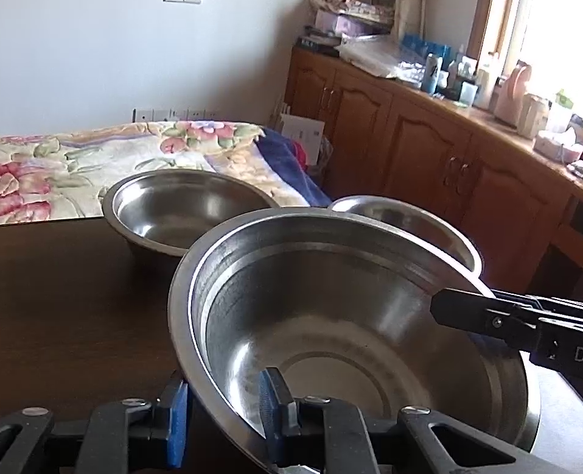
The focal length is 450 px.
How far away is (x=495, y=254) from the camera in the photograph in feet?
4.37

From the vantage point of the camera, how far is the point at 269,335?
21.6 cm

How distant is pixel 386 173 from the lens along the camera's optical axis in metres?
1.76

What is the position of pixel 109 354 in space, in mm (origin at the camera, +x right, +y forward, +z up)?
(-107, 247, -69)

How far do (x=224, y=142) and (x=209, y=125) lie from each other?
113 mm

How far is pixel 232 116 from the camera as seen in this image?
7.453ft

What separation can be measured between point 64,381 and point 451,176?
1.45 m

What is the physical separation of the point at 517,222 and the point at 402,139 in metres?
0.58

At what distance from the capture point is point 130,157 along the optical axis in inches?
45.39

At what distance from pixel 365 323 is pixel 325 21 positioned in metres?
2.10

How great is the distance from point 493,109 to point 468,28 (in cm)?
43.4

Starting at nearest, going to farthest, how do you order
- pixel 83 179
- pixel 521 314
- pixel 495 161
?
pixel 521 314
pixel 83 179
pixel 495 161

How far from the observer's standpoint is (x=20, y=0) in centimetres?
147.9

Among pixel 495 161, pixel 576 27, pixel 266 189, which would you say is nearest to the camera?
pixel 266 189

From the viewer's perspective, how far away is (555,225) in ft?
3.72

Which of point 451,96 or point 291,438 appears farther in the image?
point 451,96

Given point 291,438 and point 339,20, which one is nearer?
point 291,438

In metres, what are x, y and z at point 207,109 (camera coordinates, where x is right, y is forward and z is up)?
(-0.408, 2.192, 0.640)

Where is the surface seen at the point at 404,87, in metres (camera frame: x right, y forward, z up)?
(0.434, 1.618, 0.563)

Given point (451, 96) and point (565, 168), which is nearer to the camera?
point (565, 168)

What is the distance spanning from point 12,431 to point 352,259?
0.19 m

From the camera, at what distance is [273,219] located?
226 mm

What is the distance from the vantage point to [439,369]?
0.22m
